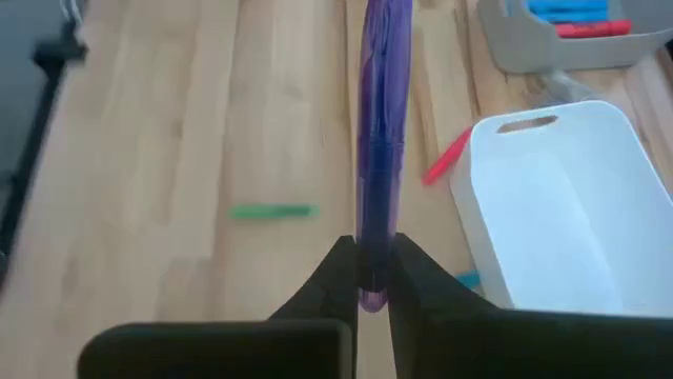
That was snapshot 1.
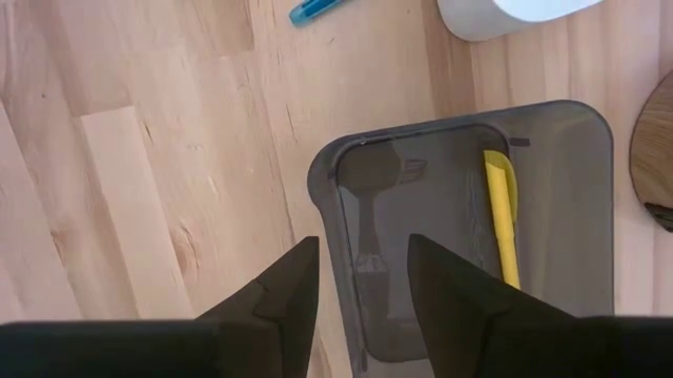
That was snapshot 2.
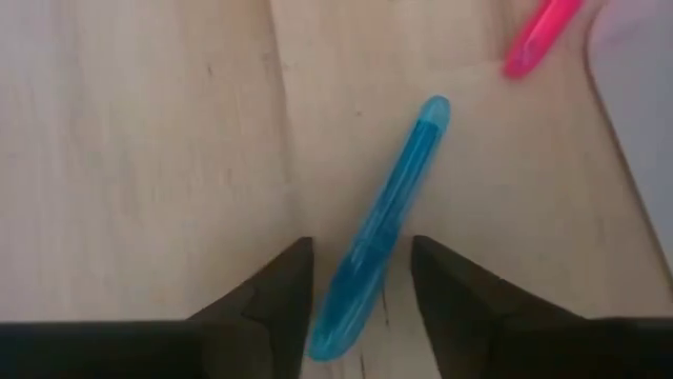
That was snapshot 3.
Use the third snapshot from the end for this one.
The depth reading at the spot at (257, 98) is 388 millimetres.
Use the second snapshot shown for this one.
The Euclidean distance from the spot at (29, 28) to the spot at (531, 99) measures 341 millimetres.
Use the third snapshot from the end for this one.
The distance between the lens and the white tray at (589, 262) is 322 millimetres.
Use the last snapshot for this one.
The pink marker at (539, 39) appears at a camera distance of 107 millimetres.
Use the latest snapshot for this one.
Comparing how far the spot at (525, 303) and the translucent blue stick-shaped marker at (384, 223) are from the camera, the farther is the translucent blue stick-shaped marker at (384, 223).
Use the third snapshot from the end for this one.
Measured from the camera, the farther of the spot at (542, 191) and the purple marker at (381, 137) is the spot at (542, 191).
